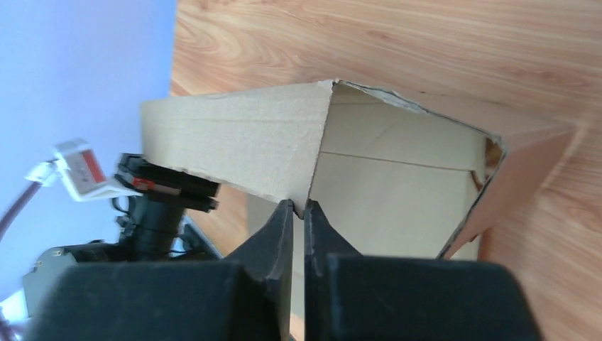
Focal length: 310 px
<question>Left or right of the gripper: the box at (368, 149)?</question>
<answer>Right</answer>
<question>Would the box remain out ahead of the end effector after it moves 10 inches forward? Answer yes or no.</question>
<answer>No</answer>
